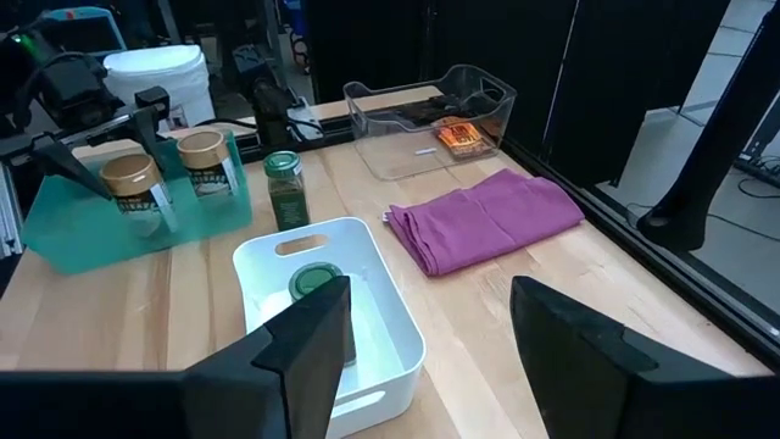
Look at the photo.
Whats the length of the purple cloth located at <489, 218>
Tell me briefly.
Looks like 0.239m.

Which lies at a shorter distance from the camera: the white bin located at <168, 66> or the teal tray located at <77, 232>? Tell me briefly.
That's the teal tray.

